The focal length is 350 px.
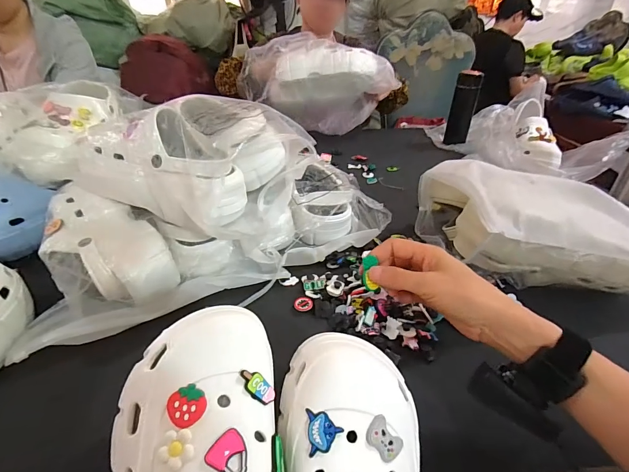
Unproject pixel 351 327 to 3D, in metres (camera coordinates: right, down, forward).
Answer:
(0.046, 0.114, 0.436)

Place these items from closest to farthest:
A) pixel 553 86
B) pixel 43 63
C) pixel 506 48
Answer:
pixel 43 63
pixel 506 48
pixel 553 86

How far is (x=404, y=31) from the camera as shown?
1.42m

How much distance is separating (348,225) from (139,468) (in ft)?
1.47

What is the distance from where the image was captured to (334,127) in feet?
3.16

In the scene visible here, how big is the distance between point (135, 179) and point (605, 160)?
34.25 inches

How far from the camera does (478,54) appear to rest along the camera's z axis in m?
2.16

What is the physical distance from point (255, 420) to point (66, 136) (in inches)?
20.94

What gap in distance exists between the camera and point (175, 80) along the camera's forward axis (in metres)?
2.32

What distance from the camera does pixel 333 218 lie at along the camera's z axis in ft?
1.77

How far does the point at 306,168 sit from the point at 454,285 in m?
0.35

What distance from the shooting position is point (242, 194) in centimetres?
48.0

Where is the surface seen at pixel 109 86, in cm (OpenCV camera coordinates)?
(-39.2, -28.6, 66.8)

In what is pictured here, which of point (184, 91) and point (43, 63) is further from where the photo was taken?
point (184, 91)

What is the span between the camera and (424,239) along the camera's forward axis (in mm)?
592

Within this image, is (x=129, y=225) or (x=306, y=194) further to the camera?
(x=306, y=194)

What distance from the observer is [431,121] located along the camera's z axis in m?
1.58

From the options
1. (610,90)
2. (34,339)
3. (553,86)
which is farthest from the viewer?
(553,86)

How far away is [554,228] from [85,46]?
1300 mm

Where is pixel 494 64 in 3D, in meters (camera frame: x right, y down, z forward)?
(1.078, -1.026, 2.094)

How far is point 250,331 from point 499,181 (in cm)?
39.2

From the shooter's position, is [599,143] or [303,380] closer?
[303,380]

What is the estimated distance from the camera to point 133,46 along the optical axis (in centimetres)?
219.6
